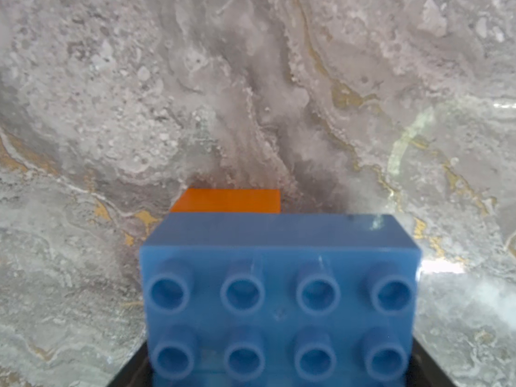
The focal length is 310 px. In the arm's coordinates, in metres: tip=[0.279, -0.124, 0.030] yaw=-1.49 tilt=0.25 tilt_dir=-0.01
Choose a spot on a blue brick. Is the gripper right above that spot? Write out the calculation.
Blue brick: at (281, 297)
Where the gripper would land: (280, 339)
Error right in the picture ≈ 0.000 m
Error up in the picture ≈ 0.027 m
Picture right, in the arm's axes = (cos(yaw), sin(yaw)) = (cos(-1.49), sin(-1.49)) = (0.081, -0.997)
Picture up, in the arm's axes = (-sin(yaw), cos(yaw)) = (0.997, 0.081)
Move = error right * picture right + error up * picture up = 0.000 * (0.081, -0.997) + 0.027 * (0.997, 0.081) = (0.027, 0.002) m
Goal = tip + move = (0.279, -0.124) + (0.027, 0.002) = (0.306, -0.122) m
Distance to move = sqrt(0.027^2 + 0.002^2) = 0.027 m
Lined up (within 0.02 m)? 0.027 >= 0.02, so no
